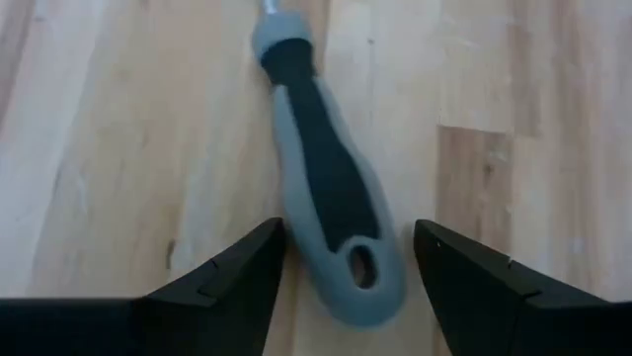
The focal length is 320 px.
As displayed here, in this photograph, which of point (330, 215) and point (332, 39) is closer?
point (330, 215)

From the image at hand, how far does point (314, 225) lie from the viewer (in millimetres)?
91

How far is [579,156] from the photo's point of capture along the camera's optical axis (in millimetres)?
119

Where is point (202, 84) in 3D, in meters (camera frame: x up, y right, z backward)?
(0.035, -0.043, -0.117)

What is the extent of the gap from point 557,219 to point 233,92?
126 mm

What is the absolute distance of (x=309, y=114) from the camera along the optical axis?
10.0 centimetres

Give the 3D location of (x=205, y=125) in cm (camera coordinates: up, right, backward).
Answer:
(1.9, -4.1, -11.4)

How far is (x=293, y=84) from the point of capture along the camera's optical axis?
0.338 feet

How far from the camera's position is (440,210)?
113 millimetres

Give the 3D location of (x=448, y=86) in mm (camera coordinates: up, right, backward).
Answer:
(36, 49, -122)

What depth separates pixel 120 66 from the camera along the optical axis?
0.383 feet

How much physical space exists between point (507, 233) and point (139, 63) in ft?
0.481

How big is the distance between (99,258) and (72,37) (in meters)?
0.083

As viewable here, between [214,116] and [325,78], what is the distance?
4.3 centimetres

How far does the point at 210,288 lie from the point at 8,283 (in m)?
0.088

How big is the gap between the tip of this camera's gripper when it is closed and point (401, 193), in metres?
0.023

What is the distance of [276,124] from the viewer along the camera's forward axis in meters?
0.105

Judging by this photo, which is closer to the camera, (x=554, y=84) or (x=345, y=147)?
(x=345, y=147)

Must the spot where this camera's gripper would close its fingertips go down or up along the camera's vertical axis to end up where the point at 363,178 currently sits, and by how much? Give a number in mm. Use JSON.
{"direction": "up", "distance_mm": 19}

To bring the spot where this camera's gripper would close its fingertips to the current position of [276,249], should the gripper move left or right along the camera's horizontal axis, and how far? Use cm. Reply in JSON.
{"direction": "left", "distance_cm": 2.3}

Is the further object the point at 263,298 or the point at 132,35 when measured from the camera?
the point at 132,35

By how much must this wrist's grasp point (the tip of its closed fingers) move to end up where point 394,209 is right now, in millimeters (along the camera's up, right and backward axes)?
(8, 15, -3)

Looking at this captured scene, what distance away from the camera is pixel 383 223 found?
9.1 cm

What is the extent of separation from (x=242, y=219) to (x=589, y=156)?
0.130 meters

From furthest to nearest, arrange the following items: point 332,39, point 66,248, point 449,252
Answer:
point 332,39 → point 66,248 → point 449,252

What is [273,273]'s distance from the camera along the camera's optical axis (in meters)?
0.090

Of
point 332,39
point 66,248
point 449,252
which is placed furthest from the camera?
point 332,39
